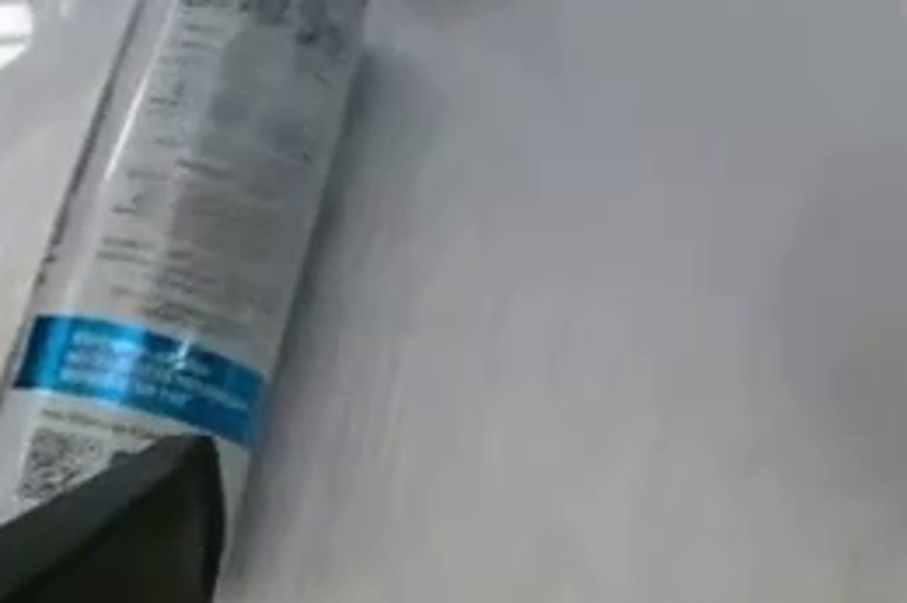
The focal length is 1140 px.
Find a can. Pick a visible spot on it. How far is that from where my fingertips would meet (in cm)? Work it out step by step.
Where the fingertips would meet: at (631, 499), depth ~ 10.9 cm
Can: at (144, 360), depth ~ 23.3 cm
Forward = object depth - fingertip depth = 23.3 - 10.9 = 12.4 cm
Right of the fingertips ~ -8.8 cm
Down from the fingertips ~ -0.7 cm
Total distance = sqrt(forward**2 + right**2 + down**2) = sqrt(12.4**2 + (-8.8)**2 + (-0.7)**2) = 15.2 cm
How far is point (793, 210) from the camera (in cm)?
26.8
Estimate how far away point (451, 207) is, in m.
0.291
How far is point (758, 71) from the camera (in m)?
0.284
